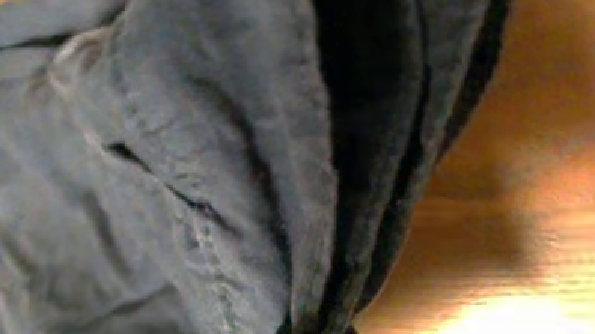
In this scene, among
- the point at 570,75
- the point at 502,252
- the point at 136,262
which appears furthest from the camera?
the point at 136,262

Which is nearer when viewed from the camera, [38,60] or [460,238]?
[460,238]

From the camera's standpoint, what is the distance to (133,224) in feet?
0.963

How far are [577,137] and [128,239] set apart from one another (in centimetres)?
24.5

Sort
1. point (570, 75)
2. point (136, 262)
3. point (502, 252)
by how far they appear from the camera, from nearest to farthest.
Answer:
point (570, 75) → point (502, 252) → point (136, 262)

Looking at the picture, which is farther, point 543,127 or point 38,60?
point 38,60

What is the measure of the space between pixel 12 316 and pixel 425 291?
334mm

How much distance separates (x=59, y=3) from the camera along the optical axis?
30.4cm

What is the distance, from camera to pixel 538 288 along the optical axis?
191mm

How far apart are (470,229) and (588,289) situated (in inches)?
1.91

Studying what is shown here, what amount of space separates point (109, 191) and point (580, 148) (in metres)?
0.253

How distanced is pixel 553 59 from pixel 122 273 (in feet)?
0.871

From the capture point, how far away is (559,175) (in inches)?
7.08

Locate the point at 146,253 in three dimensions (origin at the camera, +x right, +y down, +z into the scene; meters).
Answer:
(-0.090, 0.052, 0.292)

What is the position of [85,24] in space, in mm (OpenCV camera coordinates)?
(-127, -85, 299)

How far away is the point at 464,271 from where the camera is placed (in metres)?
0.206

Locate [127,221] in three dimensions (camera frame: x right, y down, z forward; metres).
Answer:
(-0.102, 0.033, 0.296)

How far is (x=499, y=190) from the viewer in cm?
19.2

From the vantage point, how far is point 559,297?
187mm

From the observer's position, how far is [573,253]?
18.2cm

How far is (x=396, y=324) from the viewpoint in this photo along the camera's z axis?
0.746 feet

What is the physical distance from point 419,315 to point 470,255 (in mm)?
39
